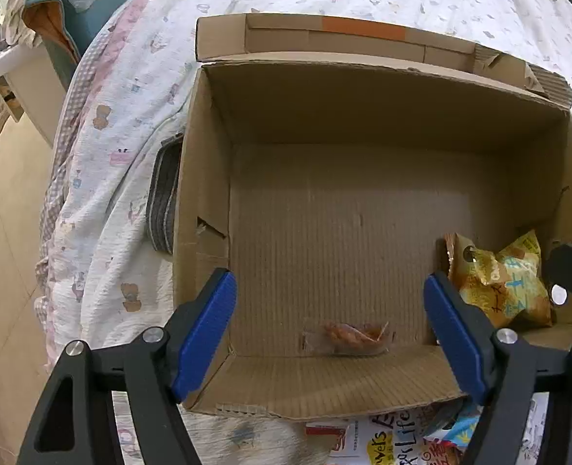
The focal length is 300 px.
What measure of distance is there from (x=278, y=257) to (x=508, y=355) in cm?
18.3

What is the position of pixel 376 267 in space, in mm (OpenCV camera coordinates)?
(69, 28, 226)

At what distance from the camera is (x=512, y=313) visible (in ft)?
0.573

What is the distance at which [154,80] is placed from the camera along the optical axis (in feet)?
0.986

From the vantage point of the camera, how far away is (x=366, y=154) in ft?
0.793

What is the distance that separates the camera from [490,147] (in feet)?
0.736

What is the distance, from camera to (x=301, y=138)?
9.17 inches

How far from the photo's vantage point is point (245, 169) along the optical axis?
0.240 meters

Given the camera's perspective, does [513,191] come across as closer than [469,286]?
No

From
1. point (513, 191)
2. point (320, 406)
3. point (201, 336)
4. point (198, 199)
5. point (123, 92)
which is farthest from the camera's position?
point (123, 92)

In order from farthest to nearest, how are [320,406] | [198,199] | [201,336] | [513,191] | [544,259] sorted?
[513,191], [544,259], [198,199], [320,406], [201,336]

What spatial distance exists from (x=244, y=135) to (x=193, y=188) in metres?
0.094

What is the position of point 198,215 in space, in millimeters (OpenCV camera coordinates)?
(-48, -8, 158)

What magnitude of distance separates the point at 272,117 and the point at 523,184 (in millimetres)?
235

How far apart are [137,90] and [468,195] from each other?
0.367 m

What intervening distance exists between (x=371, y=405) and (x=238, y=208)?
0.559ft

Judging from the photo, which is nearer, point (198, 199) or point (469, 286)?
point (198, 199)

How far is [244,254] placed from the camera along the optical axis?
0.231 m

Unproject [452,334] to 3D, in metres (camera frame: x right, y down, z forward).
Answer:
(0.051, 0.034, 0.080)

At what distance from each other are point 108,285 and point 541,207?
1.280ft

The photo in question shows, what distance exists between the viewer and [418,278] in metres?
0.223

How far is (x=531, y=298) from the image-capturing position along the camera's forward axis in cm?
16.6

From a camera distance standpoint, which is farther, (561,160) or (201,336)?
(561,160)
